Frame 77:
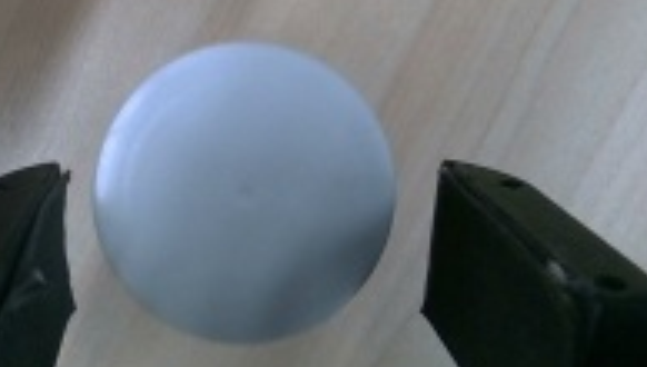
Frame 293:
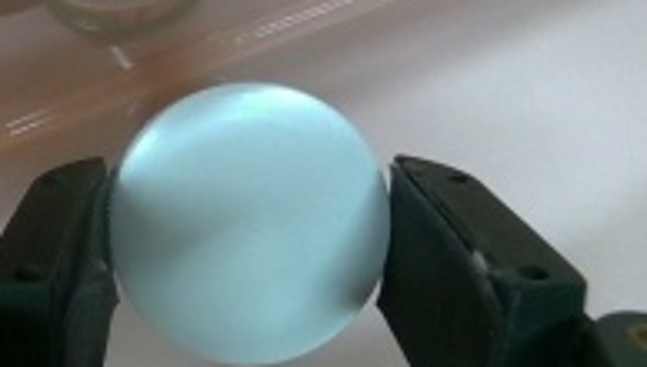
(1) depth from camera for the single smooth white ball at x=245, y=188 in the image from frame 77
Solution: 9.5 cm
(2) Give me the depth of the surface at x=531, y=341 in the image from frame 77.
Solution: 8.3 cm
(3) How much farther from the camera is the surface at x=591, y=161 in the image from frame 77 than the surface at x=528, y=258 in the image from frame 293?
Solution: 8.2 cm
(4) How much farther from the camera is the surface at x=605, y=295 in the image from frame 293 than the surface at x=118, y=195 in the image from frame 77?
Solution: 8.5 cm
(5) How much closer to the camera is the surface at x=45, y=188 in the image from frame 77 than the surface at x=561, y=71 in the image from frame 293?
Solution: 8.1 cm
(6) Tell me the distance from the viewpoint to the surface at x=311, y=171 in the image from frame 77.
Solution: 9.7 cm
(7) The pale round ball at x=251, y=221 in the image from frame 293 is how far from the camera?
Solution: 9.6 cm
